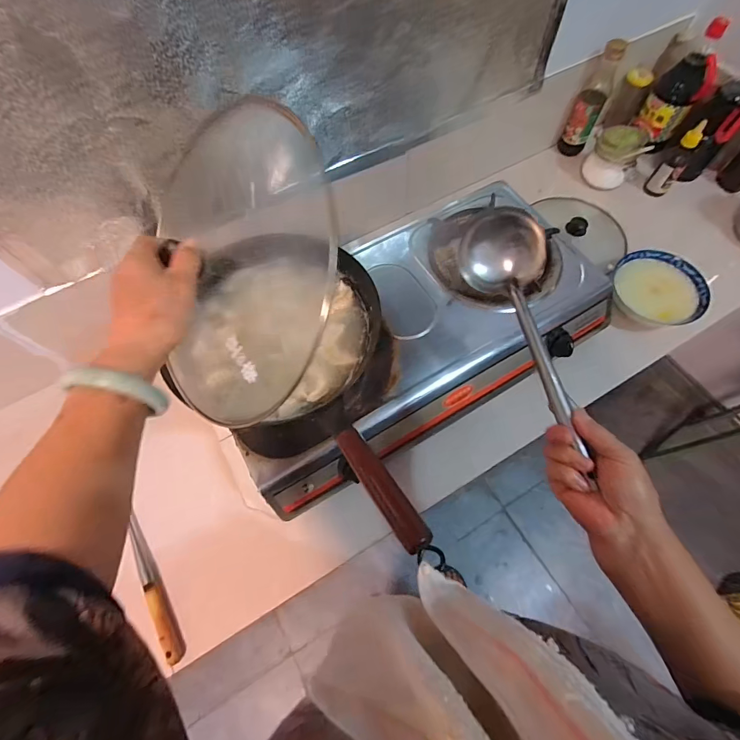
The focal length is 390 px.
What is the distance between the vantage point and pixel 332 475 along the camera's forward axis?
624mm

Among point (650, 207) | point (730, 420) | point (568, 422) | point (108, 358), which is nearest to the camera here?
point (108, 358)

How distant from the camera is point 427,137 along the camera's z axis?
794mm

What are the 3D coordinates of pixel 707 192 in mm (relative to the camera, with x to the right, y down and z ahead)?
(754, -398, 878)

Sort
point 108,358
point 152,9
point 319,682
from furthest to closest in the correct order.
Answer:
point 152,9 → point 108,358 → point 319,682

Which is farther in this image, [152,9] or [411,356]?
[411,356]

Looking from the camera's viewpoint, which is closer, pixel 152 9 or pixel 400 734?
pixel 400 734

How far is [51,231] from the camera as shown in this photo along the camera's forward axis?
1.878ft

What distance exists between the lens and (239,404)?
56.8 centimetres

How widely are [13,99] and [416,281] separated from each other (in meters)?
0.594

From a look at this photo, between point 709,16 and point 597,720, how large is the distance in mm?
1275

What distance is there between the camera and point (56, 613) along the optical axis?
0.703ft

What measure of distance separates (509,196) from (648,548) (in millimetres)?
667

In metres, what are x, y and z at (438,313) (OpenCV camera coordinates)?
(0.124, -0.102, 0.713)

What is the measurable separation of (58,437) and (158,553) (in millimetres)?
508

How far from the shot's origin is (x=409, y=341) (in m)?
0.676

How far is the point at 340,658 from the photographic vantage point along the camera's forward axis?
0.280 metres

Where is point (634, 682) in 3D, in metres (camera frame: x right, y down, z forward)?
(0.158, 0.187, 0.234)

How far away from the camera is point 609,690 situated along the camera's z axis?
0.746ft

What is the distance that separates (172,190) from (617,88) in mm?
1021

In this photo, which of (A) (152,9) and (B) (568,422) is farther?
(A) (152,9)

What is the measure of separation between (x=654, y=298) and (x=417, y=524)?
766 millimetres

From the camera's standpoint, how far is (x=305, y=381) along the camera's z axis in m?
0.565
